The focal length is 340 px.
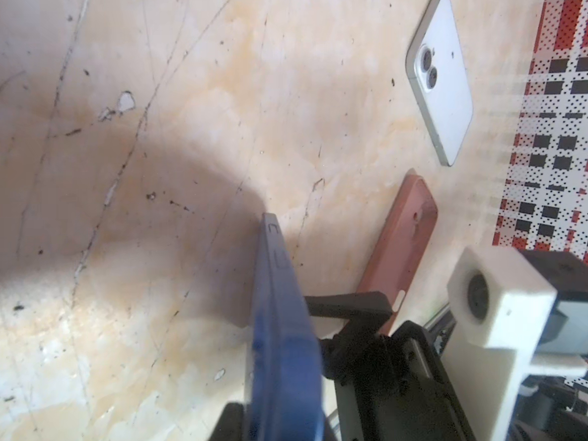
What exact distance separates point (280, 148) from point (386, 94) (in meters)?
0.114

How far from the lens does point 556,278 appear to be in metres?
0.132

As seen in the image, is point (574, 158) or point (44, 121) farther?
point (574, 158)

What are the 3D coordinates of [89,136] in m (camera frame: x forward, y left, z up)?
(0.118, 0.074, 0.028)

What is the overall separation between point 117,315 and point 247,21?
136 millimetres

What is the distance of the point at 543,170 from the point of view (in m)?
0.611

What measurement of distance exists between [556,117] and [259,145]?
0.614m

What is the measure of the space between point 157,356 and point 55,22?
0.432 ft

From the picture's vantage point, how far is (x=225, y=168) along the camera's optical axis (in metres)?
0.166

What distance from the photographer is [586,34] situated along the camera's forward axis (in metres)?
0.544

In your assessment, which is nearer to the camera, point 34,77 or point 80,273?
point 34,77

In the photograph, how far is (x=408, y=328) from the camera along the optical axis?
0.703 ft

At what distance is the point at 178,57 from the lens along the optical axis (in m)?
0.137

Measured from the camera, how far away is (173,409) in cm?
17.2

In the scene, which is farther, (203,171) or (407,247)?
(407,247)

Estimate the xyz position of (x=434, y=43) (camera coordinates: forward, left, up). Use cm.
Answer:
(28.2, -11.1, 13.2)

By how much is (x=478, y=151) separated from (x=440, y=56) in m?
0.192

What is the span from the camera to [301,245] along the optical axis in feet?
0.732

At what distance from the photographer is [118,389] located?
14.7 centimetres

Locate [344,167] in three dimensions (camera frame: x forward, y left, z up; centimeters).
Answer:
(24.0, -3.4, 3.4)

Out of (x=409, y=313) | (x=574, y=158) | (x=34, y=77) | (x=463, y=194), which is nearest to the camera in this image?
(x=34, y=77)

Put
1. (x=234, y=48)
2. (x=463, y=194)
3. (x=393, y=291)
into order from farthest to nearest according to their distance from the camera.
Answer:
(x=463, y=194)
(x=393, y=291)
(x=234, y=48)
